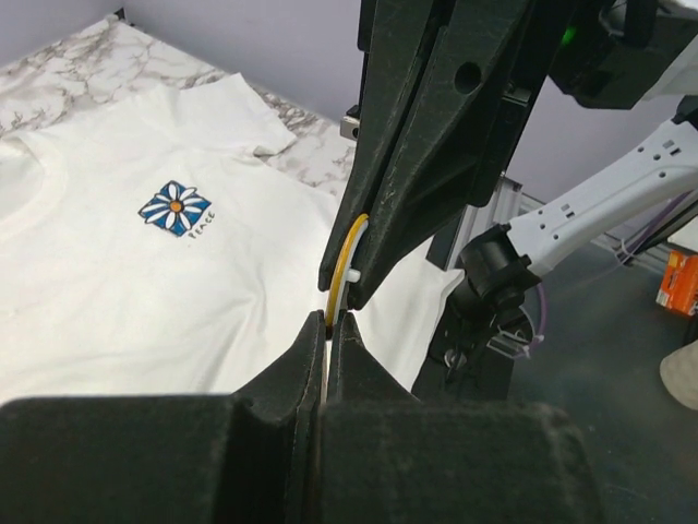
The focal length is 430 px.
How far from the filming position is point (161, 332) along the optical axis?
1.579 ft

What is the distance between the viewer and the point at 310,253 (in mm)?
592

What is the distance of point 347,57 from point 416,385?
55.2 cm

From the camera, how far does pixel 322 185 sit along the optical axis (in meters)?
0.675

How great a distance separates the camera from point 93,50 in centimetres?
71.8

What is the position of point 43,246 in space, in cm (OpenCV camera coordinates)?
(-36.8, -2.5, 50.3)

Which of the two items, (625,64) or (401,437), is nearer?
(401,437)

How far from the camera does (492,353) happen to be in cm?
57.7

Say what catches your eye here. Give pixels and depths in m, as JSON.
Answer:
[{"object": "brooch", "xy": [344, 262], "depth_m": 0.134}]

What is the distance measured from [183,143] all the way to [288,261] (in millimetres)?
260

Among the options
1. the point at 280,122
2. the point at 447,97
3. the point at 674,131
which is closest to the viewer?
the point at 447,97

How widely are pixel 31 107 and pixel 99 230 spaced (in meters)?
0.256

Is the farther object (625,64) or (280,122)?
(280,122)

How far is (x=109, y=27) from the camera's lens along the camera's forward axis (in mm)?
763

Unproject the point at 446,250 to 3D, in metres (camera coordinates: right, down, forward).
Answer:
(0.147, -0.026, 0.666)

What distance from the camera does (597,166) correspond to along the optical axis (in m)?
0.714

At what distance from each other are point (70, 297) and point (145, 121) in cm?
31.5

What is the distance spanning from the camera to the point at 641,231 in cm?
71.9
